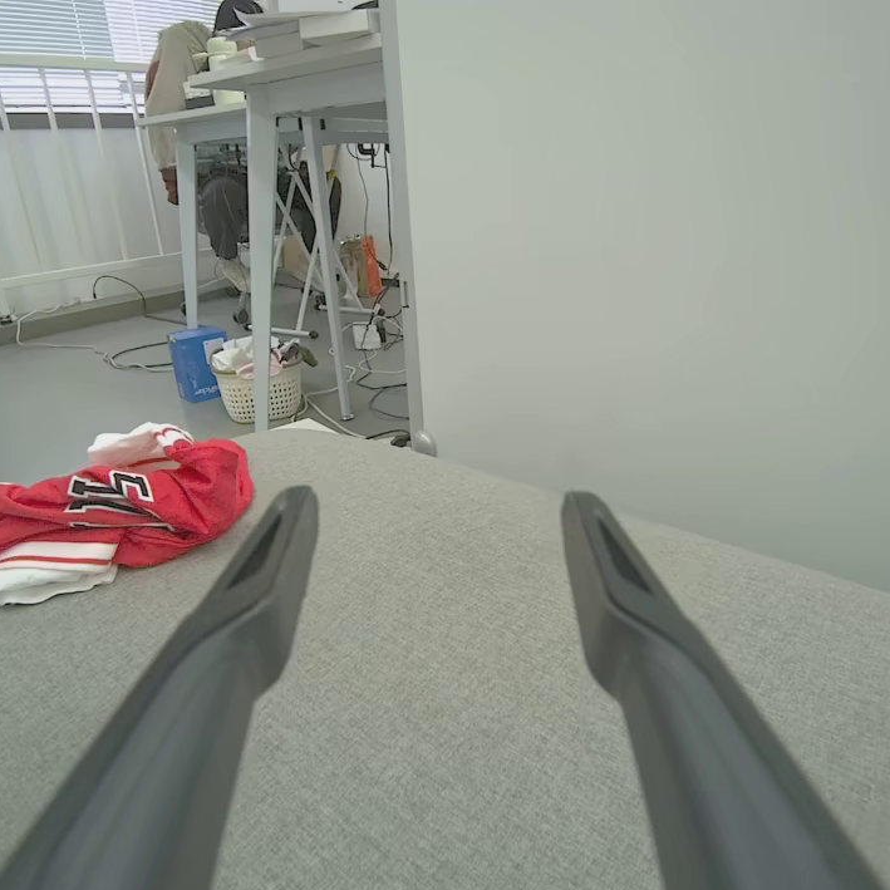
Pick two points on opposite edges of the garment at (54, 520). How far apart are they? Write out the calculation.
Actual span ≈ 7.3 cm
Endpoints: (40, 481), (80, 591)
Span in the image = √((80 - 40)² + (591 - 481)²) = 117 px
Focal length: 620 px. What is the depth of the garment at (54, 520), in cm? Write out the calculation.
Depth = focal length × actual span / span in the image = 620 × 7.3 / 117 = 38.7 cm
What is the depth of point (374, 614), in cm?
33.7
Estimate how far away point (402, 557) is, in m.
0.38
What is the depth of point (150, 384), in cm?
204.2
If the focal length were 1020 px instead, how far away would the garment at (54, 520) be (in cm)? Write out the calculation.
Depth = focal length × actual span / span in the image = 1020 × 7.3 / 117 = 63.6 cm
